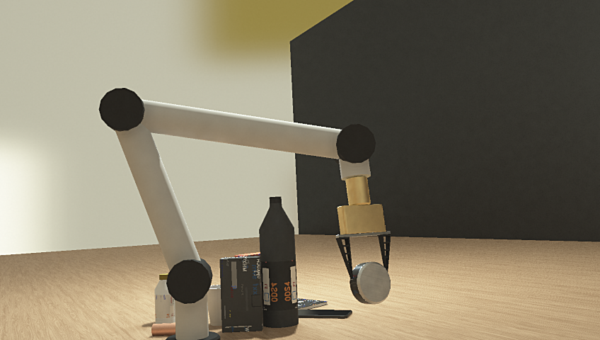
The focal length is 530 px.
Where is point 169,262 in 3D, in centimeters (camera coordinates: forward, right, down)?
(102.3, -25.4, 18.0)

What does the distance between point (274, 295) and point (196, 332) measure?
27.8 cm

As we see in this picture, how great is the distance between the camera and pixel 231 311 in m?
1.222

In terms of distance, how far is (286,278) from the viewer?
1.257 m

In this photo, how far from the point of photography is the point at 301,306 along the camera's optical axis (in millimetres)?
1463

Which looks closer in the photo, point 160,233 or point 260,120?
point 160,233

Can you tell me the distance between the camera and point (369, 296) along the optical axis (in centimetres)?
105.7

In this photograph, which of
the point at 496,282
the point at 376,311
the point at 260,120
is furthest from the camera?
the point at 496,282

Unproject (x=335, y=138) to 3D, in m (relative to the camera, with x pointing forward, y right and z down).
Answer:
(1.108, 0.075, -0.066)

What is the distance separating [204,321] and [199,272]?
0.102 m

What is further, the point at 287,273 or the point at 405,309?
the point at 405,309

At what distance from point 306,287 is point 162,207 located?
99.1 cm

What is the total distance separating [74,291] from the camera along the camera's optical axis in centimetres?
208.7

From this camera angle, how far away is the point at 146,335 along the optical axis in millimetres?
1230

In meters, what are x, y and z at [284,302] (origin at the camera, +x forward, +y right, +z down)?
(1.250, -0.038, 0.314)

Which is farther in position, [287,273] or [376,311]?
[376,311]

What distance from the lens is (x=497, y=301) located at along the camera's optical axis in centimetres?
145.1

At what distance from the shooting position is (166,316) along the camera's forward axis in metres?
1.356

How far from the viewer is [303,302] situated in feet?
5.021

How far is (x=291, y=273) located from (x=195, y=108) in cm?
46.6

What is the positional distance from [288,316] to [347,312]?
185mm

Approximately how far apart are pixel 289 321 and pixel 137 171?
514 mm

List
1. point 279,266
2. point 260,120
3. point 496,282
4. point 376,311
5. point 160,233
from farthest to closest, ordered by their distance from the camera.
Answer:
1. point 496,282
2. point 376,311
3. point 279,266
4. point 260,120
5. point 160,233
